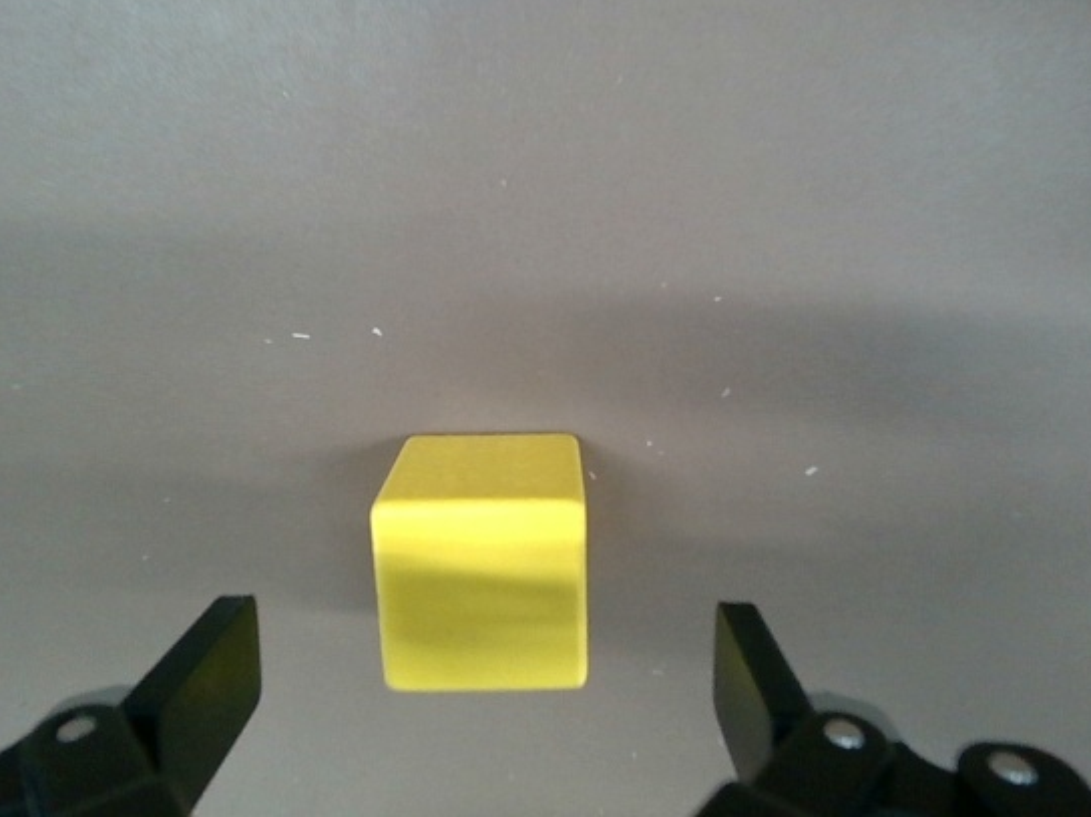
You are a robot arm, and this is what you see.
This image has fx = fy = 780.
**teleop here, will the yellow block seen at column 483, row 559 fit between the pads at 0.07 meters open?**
Yes

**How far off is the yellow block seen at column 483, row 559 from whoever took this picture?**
0.177 meters

